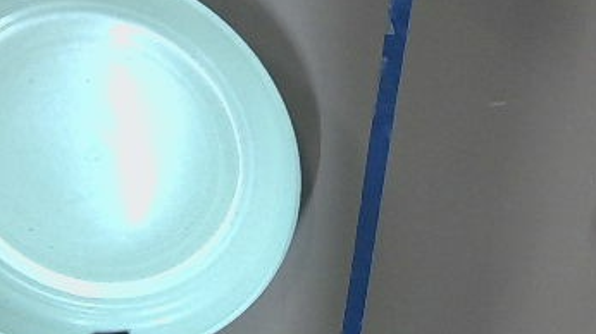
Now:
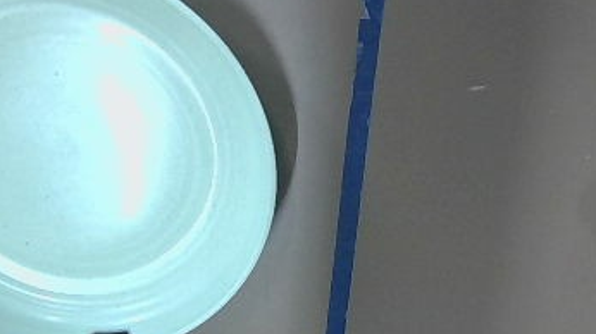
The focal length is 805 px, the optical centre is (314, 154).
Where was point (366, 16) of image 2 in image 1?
[391, 31]
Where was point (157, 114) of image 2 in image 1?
[184, 122]
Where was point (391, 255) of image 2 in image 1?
[408, 265]
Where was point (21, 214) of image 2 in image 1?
[46, 217]
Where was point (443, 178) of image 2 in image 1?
[461, 190]
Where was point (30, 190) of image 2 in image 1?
[56, 194]
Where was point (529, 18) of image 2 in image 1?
[550, 37]
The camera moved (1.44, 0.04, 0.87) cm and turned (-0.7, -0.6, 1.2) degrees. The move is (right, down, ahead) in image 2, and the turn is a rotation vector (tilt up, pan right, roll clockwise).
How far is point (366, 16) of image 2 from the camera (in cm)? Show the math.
In image 1: (391, 31)
Lens distortion: small
Without the rotation = (391, 31) rotated by (0.7, 0.6, -1.2) degrees = (397, 19)
Shift in x = 397 - 366 = 31 px
Pixels from centre = 397 - 314 = 83 px
Depth = (focal length * move right - pixels from centre * move ahead) / shift = (805 * 1.44 - 83 * 0.87) / 31 = (1159.2 - 72.21) / 31 = 1086.99 / 31 = 35.1 cm
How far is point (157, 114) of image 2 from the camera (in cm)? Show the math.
In image 1: (184, 122)
Lens distortion: small
Without the rotation = (184, 122) rotated by (0.7, 0.6, -1.2) degrees = (192, 115)
Shift in x = 192 - 157 = 35 px
Pixels from centre = 192 - 314 = -122 px
Depth = (focal length * move right - pixels from centre * move ahead) / shift = (805 * 1.44 - (-122) * 0.87) / 35 = (1159.2 - (-106.14)) / 35 = 1265.34 / 35 = 36.2 cm
